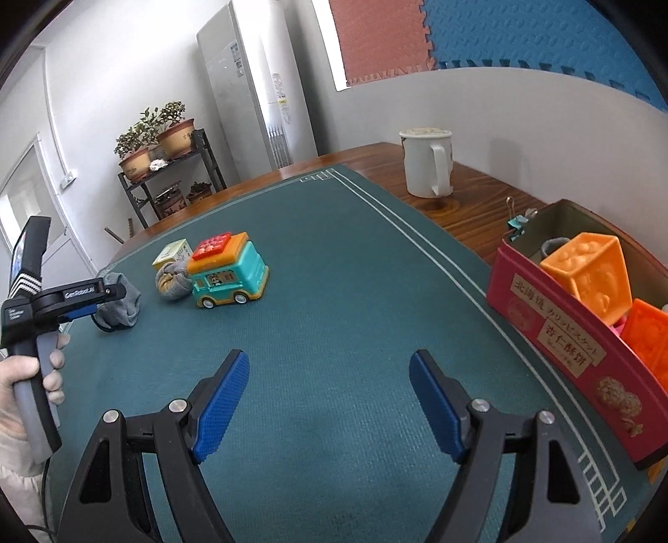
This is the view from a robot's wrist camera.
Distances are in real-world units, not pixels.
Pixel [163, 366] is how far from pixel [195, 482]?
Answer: About 242 mm.
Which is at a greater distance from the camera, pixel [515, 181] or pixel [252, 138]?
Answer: The more distant is pixel [252, 138].
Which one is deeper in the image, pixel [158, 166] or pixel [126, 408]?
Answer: Pixel [158, 166] is deeper.
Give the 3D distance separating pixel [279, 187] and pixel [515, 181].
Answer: I'd say 509 mm.
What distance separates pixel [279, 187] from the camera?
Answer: The camera is 573 mm from pixel [279, 187].
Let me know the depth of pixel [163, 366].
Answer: Close to 228 mm.
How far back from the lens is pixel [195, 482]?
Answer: The depth is 42 mm.
